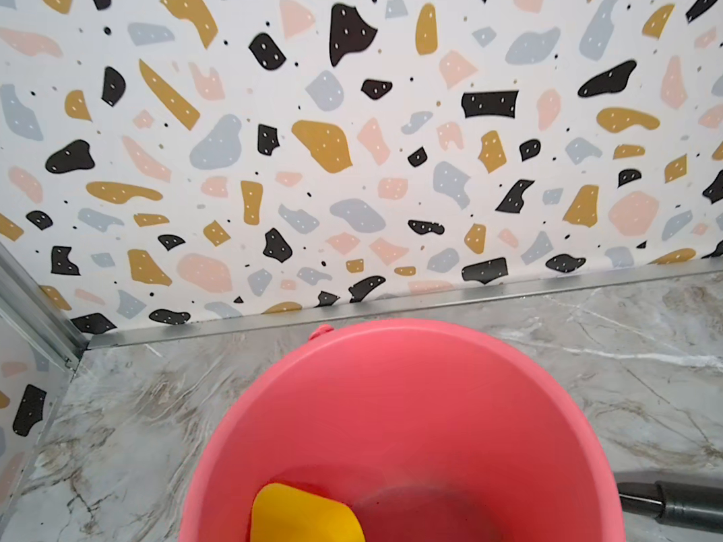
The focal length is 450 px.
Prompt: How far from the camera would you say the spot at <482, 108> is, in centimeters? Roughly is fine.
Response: 43 centimetres

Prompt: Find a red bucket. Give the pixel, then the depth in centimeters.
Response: <401, 336>, 28 centimetres

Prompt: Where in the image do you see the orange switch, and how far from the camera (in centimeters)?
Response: I can't spot any orange switch.

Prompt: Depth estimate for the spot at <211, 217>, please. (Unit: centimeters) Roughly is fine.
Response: 50 centimetres

